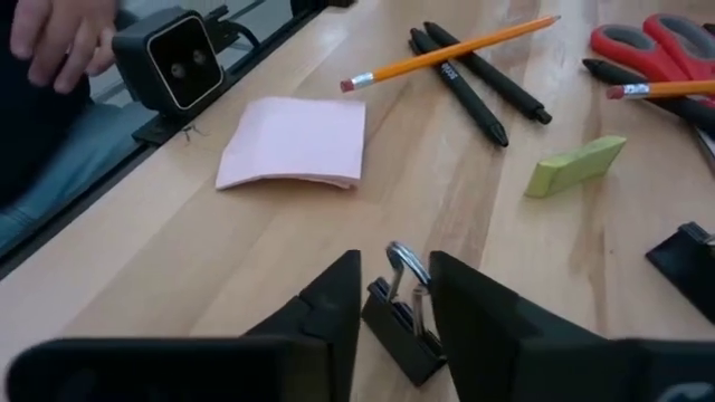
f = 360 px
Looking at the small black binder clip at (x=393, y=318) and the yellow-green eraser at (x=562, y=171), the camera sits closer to the small black binder clip.
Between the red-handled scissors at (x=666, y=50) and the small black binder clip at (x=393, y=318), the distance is twenty-seven centimetres.
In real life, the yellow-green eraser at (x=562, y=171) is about five centimetres long.
